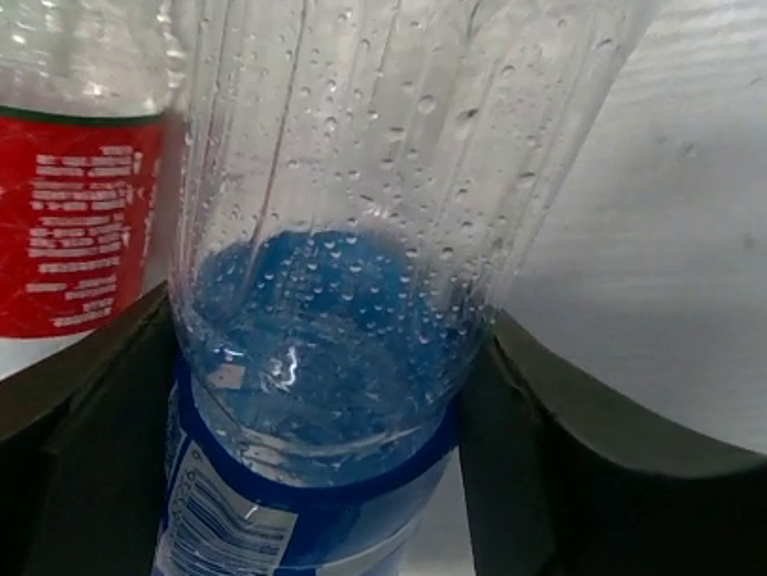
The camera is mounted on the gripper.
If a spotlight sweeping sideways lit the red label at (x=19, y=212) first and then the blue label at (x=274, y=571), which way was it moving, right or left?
right
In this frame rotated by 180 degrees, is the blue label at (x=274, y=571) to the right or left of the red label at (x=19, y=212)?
left
